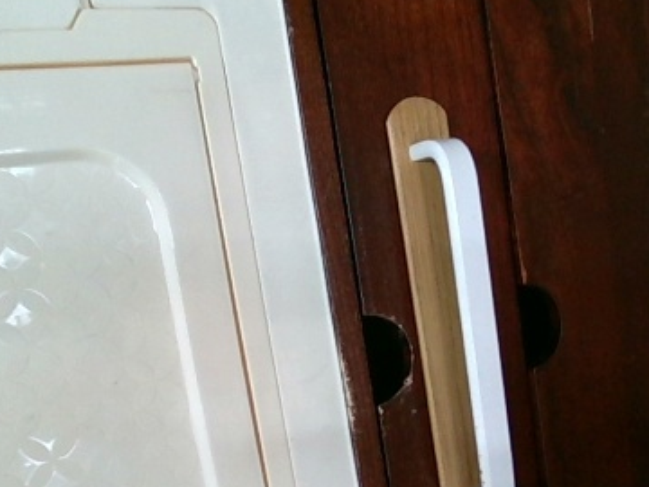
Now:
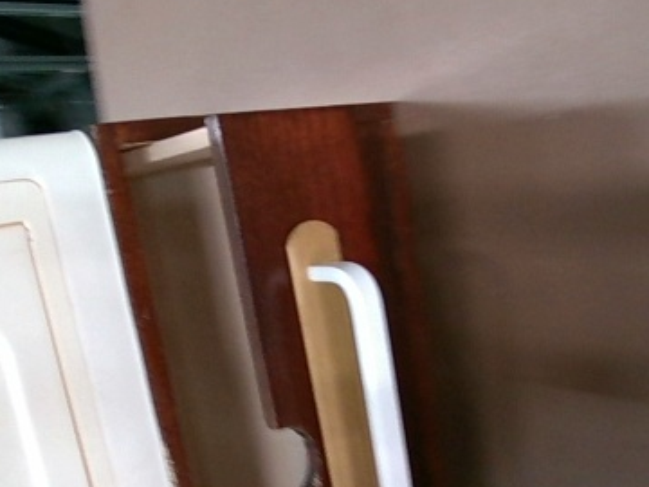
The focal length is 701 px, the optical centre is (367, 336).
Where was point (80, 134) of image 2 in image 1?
out of view
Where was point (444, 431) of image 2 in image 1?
out of view
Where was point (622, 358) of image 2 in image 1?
out of view
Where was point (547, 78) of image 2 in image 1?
out of view
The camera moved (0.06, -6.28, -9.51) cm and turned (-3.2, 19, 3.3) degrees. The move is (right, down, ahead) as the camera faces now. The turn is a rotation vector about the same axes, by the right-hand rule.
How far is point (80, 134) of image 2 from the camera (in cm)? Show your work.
In image 1: out of view, so can't triangulate
Estimated depth: about 33.7 cm
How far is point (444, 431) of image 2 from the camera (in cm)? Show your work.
In image 1: out of view, so can't triangulate
Estimated depth: about 51.3 cm
